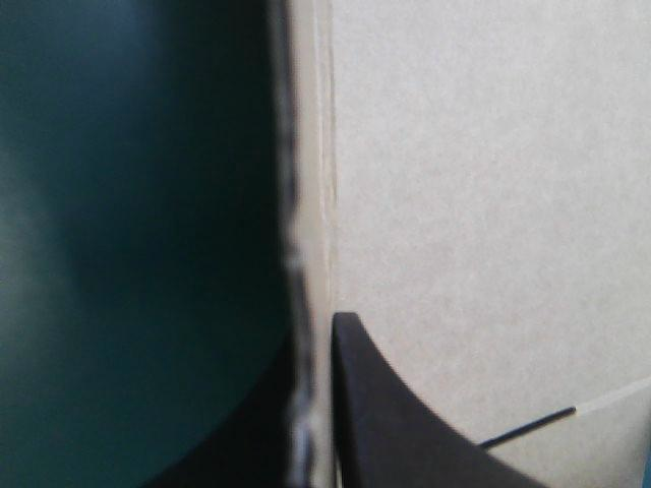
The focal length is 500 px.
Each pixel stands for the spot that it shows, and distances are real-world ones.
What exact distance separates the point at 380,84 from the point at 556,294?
4.79 inches

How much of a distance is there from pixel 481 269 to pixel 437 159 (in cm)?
5.1

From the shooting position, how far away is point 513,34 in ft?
0.58

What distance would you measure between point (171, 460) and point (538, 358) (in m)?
0.15

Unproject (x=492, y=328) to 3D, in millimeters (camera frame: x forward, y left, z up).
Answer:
(209, -71, -46)

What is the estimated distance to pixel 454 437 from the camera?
69 millimetres

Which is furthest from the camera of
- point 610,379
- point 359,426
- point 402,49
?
point 610,379

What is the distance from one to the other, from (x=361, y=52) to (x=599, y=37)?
96 millimetres

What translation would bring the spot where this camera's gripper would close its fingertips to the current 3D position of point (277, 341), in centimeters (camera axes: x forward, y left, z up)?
(5.3, 1.7, -1.0)

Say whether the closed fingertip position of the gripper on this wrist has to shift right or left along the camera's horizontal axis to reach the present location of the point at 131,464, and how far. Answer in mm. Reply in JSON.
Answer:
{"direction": "left", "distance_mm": 64}

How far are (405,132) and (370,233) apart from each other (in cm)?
3.7

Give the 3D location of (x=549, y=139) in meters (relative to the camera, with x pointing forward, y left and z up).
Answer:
(0.194, -0.087, 0.030)

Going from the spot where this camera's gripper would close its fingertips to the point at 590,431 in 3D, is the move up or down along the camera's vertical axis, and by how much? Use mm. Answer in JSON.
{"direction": "down", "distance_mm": 71}

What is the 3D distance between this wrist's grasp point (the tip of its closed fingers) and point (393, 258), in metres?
0.07

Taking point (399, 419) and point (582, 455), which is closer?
point (399, 419)

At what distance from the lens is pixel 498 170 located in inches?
7.49

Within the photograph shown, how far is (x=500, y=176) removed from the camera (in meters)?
0.19

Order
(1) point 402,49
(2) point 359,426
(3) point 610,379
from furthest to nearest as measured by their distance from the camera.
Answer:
(3) point 610,379, (1) point 402,49, (2) point 359,426

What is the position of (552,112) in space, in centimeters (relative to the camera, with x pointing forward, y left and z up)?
(19.1, -8.7, 4.0)

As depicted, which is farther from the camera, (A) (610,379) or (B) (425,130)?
(A) (610,379)

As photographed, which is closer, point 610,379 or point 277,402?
point 277,402

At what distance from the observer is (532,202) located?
0.653 feet

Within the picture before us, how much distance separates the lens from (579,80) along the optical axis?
0.19 meters

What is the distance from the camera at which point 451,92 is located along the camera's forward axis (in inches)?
6.89

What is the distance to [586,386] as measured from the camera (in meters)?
0.24

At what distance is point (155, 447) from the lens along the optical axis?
0.556 feet

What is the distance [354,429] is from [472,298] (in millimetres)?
141
